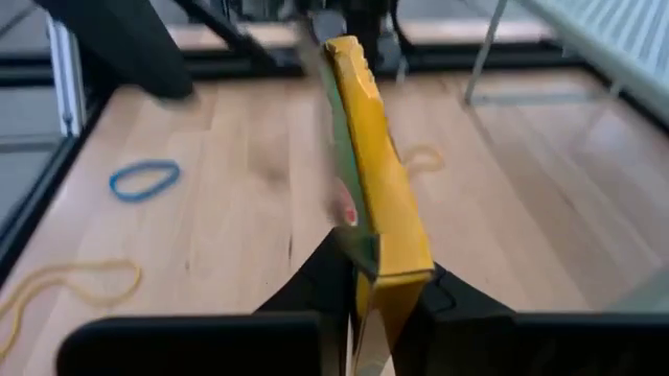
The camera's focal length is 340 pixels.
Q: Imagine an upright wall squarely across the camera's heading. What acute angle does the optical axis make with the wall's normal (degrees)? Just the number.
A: 48
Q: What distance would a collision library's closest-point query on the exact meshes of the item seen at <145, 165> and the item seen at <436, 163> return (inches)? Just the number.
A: 9.6
